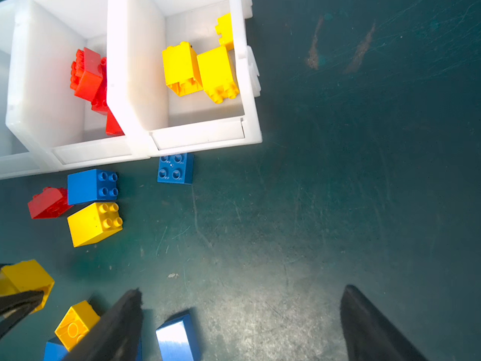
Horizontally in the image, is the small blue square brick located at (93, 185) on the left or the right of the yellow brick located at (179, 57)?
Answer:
Left
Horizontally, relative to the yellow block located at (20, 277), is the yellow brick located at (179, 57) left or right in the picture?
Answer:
Right
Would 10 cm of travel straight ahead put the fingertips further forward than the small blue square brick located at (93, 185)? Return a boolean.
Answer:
False
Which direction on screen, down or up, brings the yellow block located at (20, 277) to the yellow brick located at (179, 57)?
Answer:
Up
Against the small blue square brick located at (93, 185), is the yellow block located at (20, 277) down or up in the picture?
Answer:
Down
